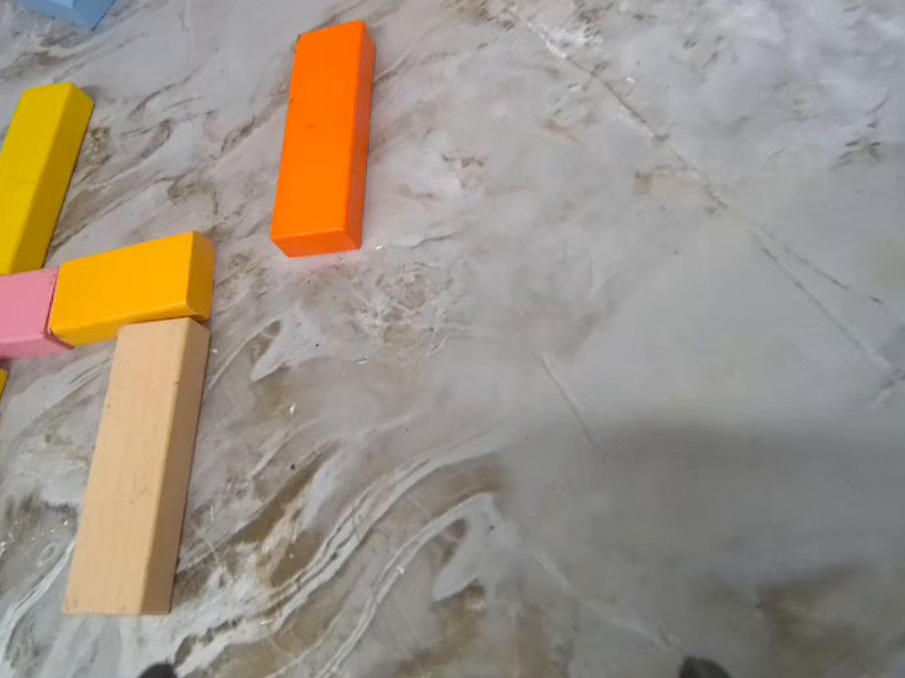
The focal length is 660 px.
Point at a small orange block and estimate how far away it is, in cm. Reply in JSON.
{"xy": [332, 78], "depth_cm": 24.9}
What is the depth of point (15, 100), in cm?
32.9
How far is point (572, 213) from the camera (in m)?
0.216
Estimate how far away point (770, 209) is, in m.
0.197
